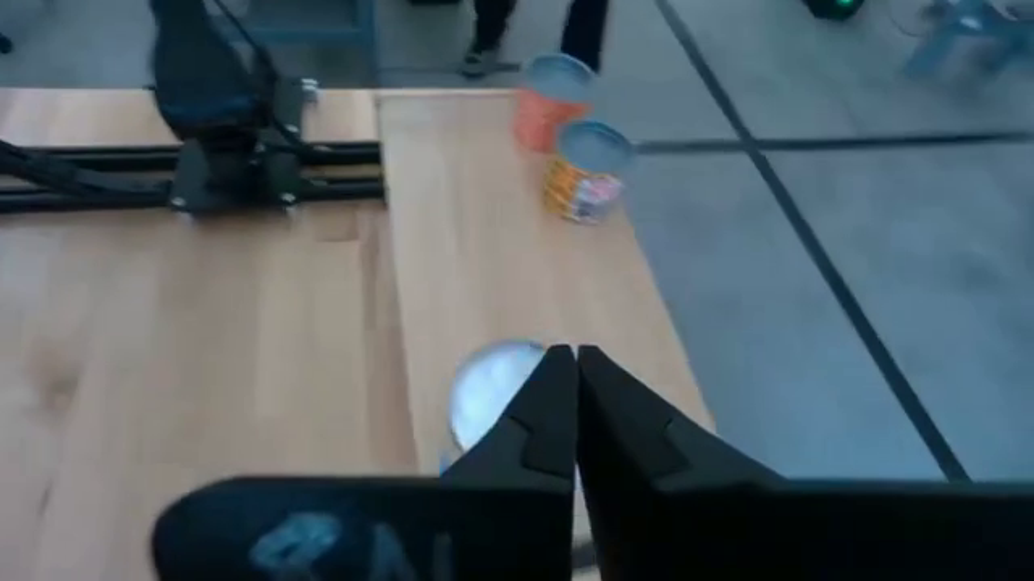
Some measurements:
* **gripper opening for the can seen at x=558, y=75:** 6.2 cm
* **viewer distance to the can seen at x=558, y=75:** 44.1 cm
